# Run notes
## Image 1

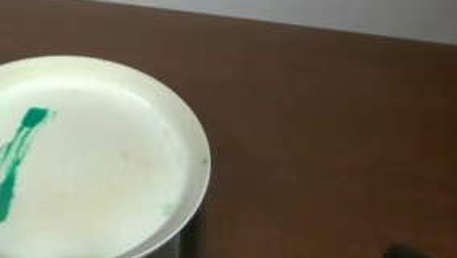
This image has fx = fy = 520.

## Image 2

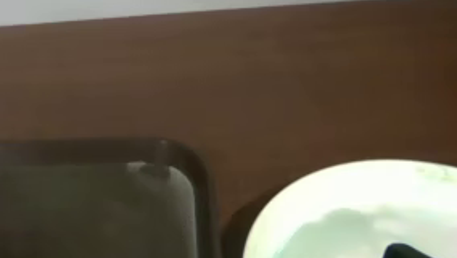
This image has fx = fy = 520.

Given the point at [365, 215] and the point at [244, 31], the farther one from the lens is the point at [244, 31].
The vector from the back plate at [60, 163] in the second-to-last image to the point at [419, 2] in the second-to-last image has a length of 47 cm.
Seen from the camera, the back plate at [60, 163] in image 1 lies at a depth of 34 cm.
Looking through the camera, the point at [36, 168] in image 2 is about 38 cm away.
